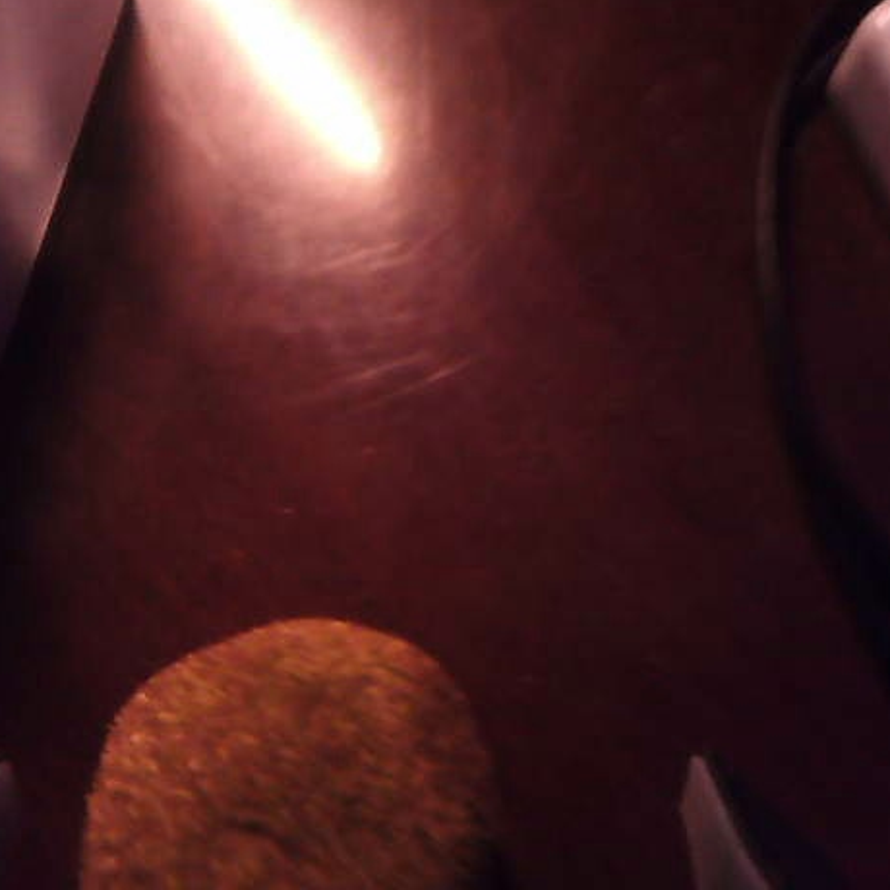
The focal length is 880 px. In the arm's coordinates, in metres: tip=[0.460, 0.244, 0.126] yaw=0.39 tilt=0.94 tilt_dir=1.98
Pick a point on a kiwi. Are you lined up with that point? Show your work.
Kiwi: at (289, 765)
Where the gripper would land if lowered straight down: (367, 767)
Gap right in the image ≈ -0.010 m
Gap up in the image ≈ 0.000 m
Image right, in the arm's axes = (cos(yaw), sin(yaw)) = (cos(0.39), sin(0.39)) = (0.925, 0.380)
Image up, in the arm's axes = (-sin(yaw), cos(yaw)) = (-0.380, 0.925)
Move = gap right × image right + gap up × image up = -0.010 × (0.925, 0.380) + 0.000 × (-0.380, 0.925) = (-0.009, -0.004) m
Target = tip + move = (0.460, 0.244) + (-0.009, -0.004) = (0.451, 0.240) m
Distance to move = √((-0.009)² + (-0.004)²) = 0.010 m
Lined up (within 0.02 m)? 0.010 < 0.02, so yes
